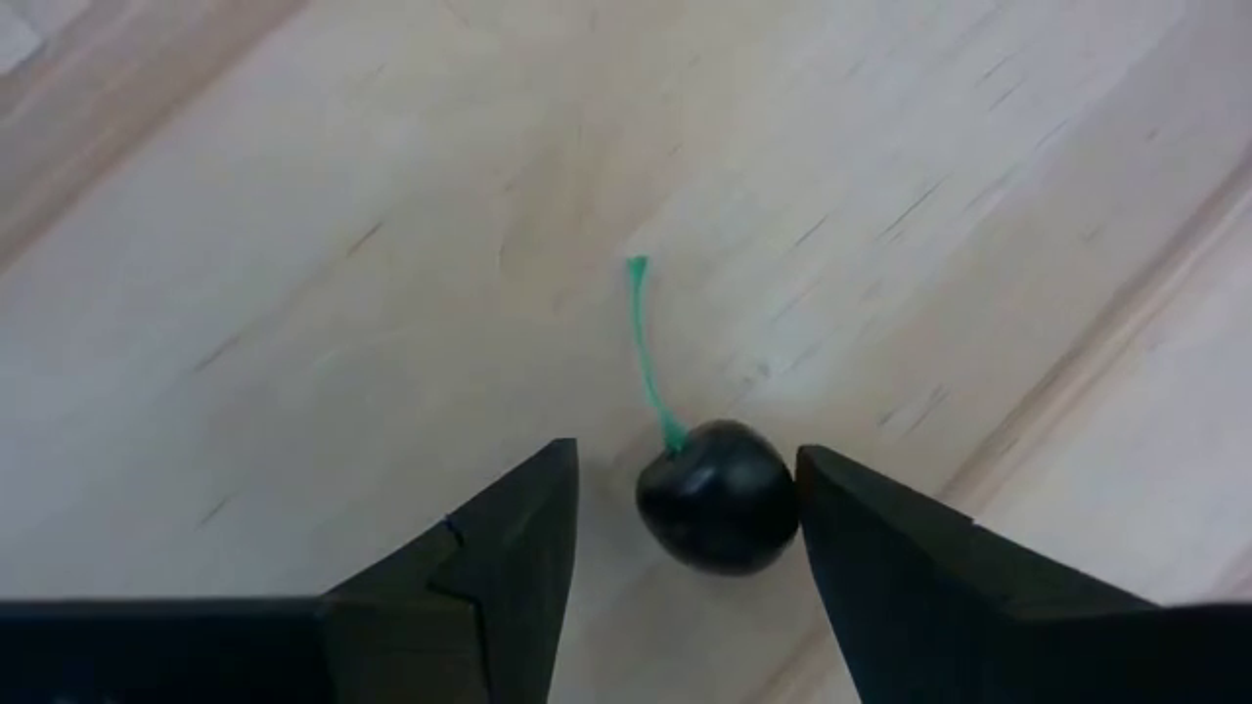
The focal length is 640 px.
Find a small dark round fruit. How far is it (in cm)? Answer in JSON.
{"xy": [715, 491], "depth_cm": 9.9}
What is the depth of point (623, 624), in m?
0.113
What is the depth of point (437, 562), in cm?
6.5
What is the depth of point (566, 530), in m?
0.094
